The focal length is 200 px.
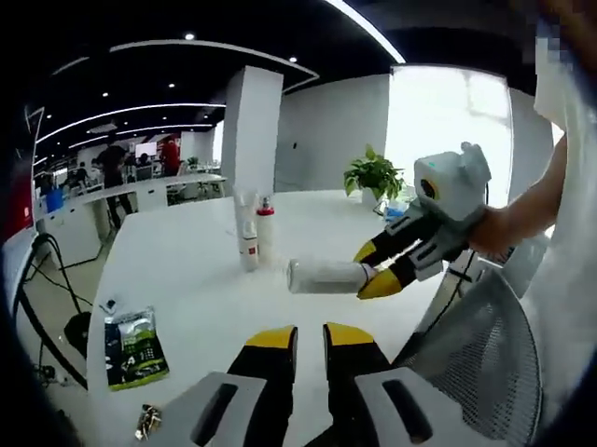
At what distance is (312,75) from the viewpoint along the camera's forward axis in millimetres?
2675

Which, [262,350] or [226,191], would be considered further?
[226,191]

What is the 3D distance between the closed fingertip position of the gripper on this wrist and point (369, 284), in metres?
0.10

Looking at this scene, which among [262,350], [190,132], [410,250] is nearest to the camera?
[262,350]

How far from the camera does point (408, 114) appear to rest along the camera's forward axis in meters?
2.02

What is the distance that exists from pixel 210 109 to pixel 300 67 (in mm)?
3516

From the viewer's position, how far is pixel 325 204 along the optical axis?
1.16 meters

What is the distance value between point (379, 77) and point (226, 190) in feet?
9.79

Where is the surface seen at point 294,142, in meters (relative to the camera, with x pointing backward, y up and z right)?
(-3.419, 1.762, -0.254)

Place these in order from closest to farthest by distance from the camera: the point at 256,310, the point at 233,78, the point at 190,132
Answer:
the point at 256,310, the point at 233,78, the point at 190,132

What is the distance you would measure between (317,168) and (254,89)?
168.8cm

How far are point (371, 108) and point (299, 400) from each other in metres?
3.10

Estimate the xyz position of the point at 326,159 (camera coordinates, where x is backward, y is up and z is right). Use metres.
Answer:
(-3.045, 1.236, 0.312)

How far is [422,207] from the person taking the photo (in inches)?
8.28

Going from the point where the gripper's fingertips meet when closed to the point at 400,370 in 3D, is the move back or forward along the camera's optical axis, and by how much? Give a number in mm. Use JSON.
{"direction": "back", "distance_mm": 69}

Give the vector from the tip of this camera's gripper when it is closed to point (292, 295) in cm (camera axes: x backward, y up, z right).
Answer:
(-24.4, -6.6, -2.7)

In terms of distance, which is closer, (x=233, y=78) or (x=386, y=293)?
(x=386, y=293)

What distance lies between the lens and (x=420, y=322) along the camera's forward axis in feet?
1.03

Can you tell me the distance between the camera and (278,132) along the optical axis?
11.907ft

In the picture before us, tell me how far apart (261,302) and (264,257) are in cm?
15.3

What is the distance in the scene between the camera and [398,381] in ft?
0.16

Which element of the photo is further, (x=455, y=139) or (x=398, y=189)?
(x=455, y=139)

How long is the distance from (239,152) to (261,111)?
2.413 feet

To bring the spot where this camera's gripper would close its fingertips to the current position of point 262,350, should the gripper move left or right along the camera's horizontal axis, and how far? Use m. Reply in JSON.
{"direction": "left", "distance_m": 0.018}

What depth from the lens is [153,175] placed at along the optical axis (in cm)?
308.5

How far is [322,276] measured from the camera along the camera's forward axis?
0.19 meters

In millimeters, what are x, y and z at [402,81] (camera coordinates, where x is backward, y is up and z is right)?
(-1893, 2167, 1331)
